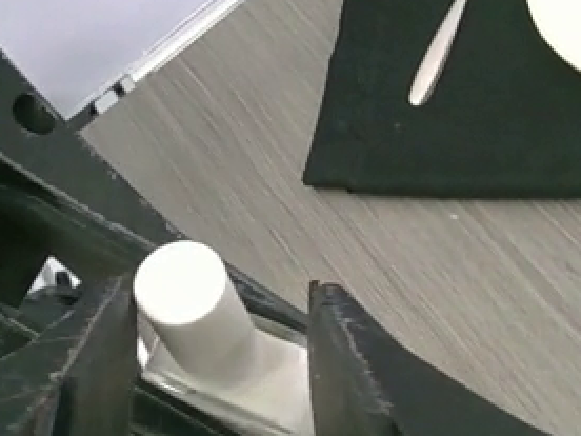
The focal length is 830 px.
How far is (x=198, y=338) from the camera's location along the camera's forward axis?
13.5 cm

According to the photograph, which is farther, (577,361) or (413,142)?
(413,142)

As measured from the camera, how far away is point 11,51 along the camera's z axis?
0.68 m

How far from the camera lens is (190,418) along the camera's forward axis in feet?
0.54

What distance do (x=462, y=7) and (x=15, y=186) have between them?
0.47 meters

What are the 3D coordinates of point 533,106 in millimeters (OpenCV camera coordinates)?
(151, -70, 525)

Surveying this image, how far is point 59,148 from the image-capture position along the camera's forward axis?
16.1 centimetres

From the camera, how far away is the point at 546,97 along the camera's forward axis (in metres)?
0.53

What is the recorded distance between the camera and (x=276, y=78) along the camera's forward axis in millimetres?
619

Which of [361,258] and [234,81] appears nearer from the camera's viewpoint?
[361,258]

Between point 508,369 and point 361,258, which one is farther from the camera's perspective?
point 361,258

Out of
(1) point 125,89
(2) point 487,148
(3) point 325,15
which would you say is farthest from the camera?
(1) point 125,89

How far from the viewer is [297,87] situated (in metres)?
0.61

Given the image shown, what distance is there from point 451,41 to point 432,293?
17.9 cm

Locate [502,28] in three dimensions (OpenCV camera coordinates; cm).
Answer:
(14.0, -12.7, 55.8)

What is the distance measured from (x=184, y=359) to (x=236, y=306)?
0.01 m

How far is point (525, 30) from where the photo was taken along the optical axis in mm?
551

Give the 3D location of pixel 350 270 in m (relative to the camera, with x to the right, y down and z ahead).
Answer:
(0.038, 0.033, 0.532)

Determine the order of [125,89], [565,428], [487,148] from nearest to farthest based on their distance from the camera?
[565,428] < [487,148] < [125,89]

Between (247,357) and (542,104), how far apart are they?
420mm

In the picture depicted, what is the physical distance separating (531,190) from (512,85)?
77 millimetres

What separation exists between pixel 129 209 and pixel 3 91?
0.111 feet

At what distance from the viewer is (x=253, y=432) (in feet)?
0.54
